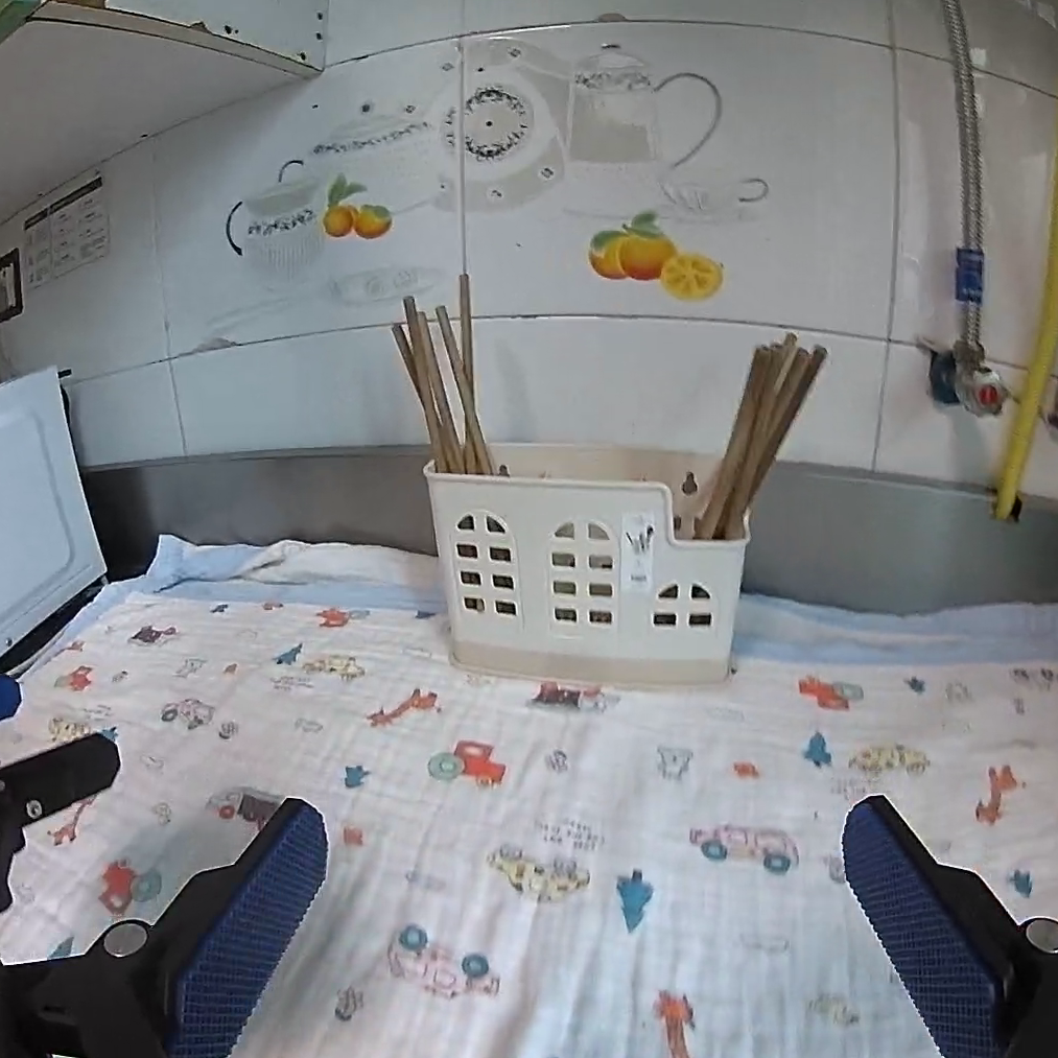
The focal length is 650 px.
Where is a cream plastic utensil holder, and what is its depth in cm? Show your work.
Location: (572, 570)
Edge pixels: (439, 561), (742, 569)
Size in the image = √((742 − 439)² + (569 − 561)²) = 303 px
Actual size ≈ 18.8 cm
Depth = focal length × actual size / size in the image = 650 × 18.8 / 303 = 40.3 cm
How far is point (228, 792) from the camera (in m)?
0.333
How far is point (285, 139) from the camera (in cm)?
39.1
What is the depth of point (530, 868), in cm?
29.9
